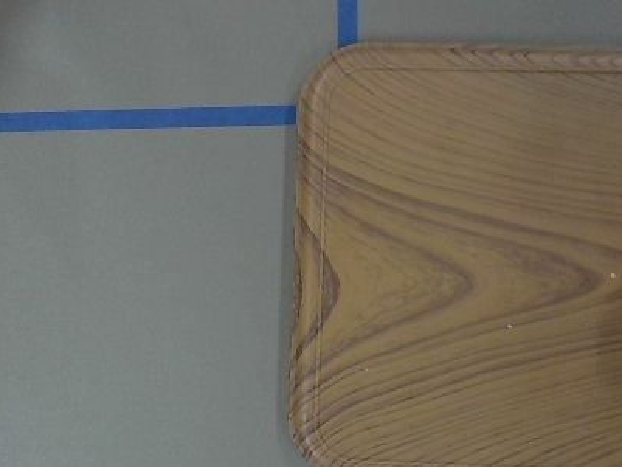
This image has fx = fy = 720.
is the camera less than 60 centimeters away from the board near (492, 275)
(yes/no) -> yes
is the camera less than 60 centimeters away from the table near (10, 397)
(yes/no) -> yes
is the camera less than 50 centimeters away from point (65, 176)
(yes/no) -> yes
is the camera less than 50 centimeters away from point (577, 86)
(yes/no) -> yes
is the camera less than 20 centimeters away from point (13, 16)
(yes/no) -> no
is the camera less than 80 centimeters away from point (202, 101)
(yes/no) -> yes
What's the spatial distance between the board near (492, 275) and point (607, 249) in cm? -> 5.5 centimeters
